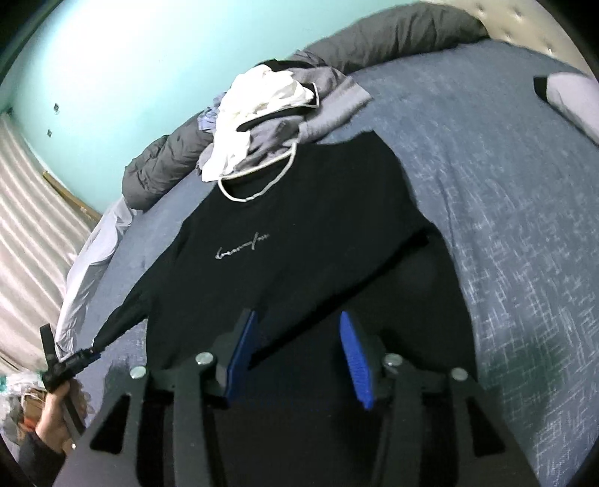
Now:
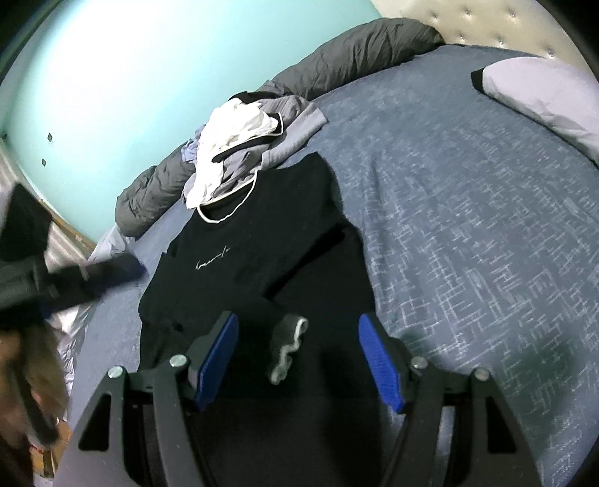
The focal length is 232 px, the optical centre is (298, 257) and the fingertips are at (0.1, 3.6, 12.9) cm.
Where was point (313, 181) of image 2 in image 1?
[372, 166]
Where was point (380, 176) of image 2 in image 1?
[458, 173]
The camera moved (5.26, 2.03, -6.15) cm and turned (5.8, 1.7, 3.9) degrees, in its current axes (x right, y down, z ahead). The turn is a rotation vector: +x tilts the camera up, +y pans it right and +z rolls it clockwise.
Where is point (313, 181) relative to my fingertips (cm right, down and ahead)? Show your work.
Same point in image 1: (372, 166)
Lens distortion: too large to triangulate
Depth ≈ 29.8 cm
Right of the camera ≈ 2.0 cm
Down from the camera ≈ -10.1 cm
Offset = (right, down, depth) - fingertips = (2.0, -10.1, 29.8) - (0.1, 3.6, 12.9) = (1.9, -13.7, 16.9) cm
If I closed now, would that point be between the fingertips? no
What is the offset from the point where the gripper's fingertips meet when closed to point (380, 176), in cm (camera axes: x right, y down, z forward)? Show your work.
Same point in image 1: (458, 173)
Lens distortion: too large to triangulate
Depth ≈ 25.9 cm
Right of the camera ≈ 10.1 cm
Down from the camera ≈ -9.9 cm
Offset = (right, down, depth) - fingertips = (10.1, -9.9, 25.9) - (0.1, 3.6, 12.9) = (10.0, -13.5, 13.0) cm
If I closed now, would that point be between the fingertips? no
